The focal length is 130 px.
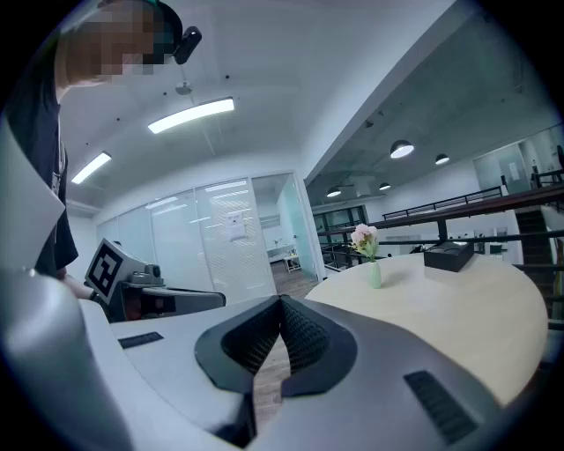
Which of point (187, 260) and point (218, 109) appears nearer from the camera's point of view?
point (218, 109)

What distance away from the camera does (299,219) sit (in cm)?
281.7

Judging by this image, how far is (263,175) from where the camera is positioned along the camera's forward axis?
8.147 ft

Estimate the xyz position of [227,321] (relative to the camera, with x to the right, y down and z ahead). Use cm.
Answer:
(-3.1, 5.5, 6.4)

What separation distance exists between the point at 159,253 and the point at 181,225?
30.44 inches

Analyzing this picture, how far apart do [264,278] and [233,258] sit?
0.700 m

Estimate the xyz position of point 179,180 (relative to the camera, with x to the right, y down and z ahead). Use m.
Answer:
(-2.081, -0.941, 2.207)

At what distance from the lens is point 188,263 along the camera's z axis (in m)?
2.142

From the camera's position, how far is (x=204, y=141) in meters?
2.318

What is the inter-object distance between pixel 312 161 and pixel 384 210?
500.7cm

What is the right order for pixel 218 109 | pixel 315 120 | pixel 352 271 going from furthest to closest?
pixel 315 120, pixel 218 109, pixel 352 271

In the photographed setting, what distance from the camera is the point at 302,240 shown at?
2.898m

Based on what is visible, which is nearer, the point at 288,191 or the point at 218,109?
the point at 218,109

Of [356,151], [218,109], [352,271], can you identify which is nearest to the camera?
[352,271]

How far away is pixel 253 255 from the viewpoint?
7.794 ft

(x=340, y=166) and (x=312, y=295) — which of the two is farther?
(x=340, y=166)

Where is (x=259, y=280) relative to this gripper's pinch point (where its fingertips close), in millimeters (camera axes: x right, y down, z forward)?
(-420, 960, 2259)

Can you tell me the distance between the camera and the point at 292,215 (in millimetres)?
3172

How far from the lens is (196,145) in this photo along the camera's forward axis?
228.8cm

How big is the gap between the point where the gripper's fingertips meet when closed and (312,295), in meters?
0.635

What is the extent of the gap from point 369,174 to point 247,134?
16.836ft

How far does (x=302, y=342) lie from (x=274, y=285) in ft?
8.416

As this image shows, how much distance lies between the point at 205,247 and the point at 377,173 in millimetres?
6760

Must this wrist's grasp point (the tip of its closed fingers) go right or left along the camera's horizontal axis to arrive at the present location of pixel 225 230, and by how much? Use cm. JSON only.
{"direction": "left", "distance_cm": 103.7}

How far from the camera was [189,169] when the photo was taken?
7.395 ft

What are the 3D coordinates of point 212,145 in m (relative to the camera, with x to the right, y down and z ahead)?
(-1.455, -1.697, 2.342)

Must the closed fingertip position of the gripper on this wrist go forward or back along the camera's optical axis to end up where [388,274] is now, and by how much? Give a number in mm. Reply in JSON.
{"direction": "forward", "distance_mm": 476}
